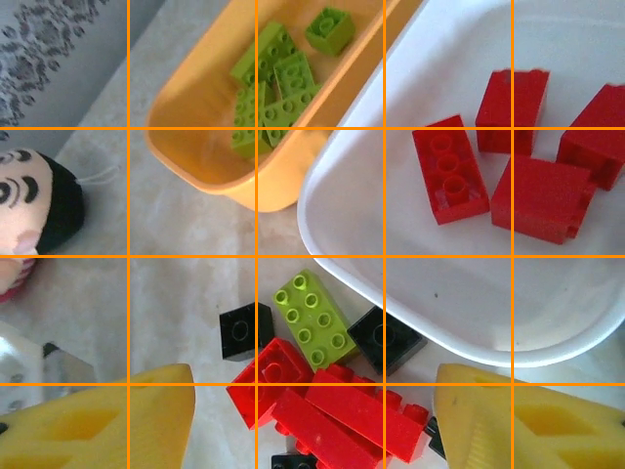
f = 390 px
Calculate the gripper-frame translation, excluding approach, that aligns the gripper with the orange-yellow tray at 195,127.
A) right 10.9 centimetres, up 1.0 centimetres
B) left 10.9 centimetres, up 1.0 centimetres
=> B
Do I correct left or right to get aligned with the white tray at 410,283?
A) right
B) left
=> A
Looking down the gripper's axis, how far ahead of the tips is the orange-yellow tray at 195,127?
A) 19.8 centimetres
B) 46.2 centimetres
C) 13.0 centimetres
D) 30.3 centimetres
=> D
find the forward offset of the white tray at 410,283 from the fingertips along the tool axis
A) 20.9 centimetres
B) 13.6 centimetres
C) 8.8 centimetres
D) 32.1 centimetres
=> B
